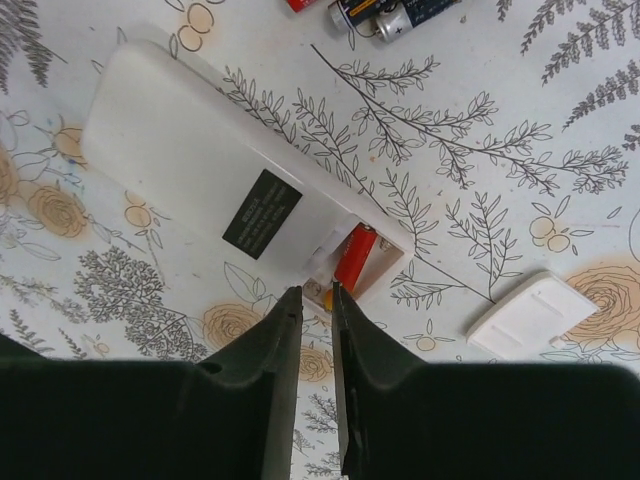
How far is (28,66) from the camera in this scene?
0.155 meters

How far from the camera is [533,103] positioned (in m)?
0.133

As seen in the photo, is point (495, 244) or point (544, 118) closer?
point (544, 118)

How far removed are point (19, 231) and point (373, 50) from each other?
19.4 centimetres

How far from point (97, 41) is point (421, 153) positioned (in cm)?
12.9

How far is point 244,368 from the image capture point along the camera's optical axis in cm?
7.5

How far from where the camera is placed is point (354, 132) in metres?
0.148

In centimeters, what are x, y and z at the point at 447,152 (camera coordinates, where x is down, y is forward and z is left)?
(-3.4, 14.6, -4.7)

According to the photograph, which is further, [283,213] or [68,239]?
[68,239]

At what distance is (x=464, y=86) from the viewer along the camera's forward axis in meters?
0.134

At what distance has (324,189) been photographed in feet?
0.472

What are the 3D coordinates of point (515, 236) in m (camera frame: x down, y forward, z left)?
(-0.003, 0.159, -0.079)

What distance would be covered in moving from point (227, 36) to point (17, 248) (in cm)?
16.2

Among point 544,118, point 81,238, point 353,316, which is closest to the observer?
point 353,316

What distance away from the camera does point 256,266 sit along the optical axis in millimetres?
165

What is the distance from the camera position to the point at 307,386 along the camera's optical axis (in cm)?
22.3

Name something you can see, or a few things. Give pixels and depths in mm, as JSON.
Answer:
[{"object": "remote", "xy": [201, 161], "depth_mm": 144}]

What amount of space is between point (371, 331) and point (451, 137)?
0.083 meters
